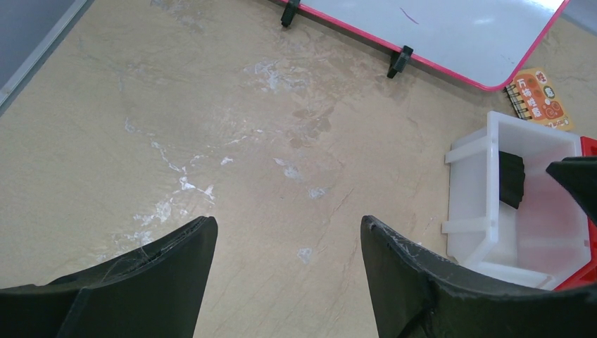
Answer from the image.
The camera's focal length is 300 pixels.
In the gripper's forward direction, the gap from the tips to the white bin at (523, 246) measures 4.0 in.
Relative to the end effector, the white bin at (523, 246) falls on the right.
